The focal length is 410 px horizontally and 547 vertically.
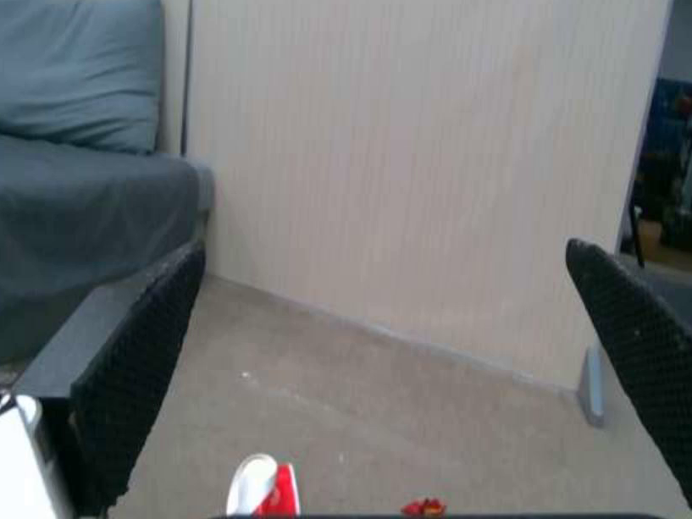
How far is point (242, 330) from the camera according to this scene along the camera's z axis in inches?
45.61

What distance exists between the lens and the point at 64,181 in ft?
2.806

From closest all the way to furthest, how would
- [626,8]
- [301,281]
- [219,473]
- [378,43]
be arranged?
[219,473] → [626,8] → [378,43] → [301,281]

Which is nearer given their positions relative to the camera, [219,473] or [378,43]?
[219,473]

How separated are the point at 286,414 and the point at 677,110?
5.834 m

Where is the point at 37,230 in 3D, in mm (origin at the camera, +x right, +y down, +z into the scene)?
(-592, -42, 791)

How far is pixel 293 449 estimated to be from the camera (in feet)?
2.562

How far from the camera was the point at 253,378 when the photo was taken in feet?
3.177

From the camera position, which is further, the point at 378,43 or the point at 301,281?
the point at 301,281

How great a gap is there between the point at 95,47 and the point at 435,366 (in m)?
1.238

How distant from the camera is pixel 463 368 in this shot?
3.925 feet

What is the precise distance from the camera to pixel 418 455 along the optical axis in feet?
2.718

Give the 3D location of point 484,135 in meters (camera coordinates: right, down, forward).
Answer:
(0.380, -0.257, 1.122)

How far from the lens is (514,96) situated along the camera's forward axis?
1.078 m

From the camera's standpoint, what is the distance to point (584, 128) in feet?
3.410

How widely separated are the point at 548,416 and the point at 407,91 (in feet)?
2.461

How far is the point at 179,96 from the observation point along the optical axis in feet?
4.518

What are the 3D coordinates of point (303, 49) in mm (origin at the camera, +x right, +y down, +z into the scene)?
(-128, -476, 1232)

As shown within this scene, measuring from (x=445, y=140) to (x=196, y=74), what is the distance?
32.56 inches

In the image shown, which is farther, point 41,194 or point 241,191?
point 241,191

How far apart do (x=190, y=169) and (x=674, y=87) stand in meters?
5.818

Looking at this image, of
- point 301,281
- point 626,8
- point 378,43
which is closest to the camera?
point 626,8

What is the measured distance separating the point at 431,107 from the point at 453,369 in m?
0.563
